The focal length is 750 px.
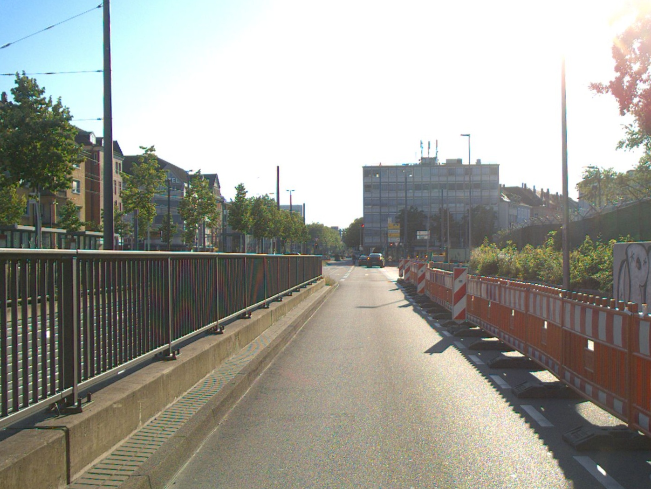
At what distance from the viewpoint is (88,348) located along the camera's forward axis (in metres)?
5.37

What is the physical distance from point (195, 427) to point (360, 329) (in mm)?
9628

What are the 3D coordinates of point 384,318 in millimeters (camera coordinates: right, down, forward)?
(1428, 1722, 18245)

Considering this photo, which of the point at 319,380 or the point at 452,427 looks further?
the point at 319,380

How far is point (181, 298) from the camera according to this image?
8.02 meters

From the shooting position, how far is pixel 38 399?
4474 millimetres

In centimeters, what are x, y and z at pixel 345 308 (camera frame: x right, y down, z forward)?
(58, 176, 2163)

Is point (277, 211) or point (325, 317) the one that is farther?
point (277, 211)

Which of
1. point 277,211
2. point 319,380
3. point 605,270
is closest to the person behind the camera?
point 319,380

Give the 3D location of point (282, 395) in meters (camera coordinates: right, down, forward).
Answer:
(-0.46, 1.55, 8.16)

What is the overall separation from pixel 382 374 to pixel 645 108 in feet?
112

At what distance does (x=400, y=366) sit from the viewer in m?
10.2

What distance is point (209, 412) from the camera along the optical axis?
6621mm

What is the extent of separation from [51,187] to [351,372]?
1313cm

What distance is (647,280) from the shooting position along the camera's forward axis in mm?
12980

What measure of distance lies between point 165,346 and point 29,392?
2795 millimetres

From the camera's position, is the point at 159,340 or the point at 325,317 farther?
the point at 325,317

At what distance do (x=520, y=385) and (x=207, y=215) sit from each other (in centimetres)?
3308

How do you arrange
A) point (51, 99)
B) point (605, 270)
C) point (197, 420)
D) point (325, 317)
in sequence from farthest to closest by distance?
1. point (51, 99)
2. point (325, 317)
3. point (605, 270)
4. point (197, 420)

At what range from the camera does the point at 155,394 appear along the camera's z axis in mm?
6226

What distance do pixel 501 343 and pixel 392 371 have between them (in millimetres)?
3380

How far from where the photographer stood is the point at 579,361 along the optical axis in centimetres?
766

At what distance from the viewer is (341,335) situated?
47.0ft
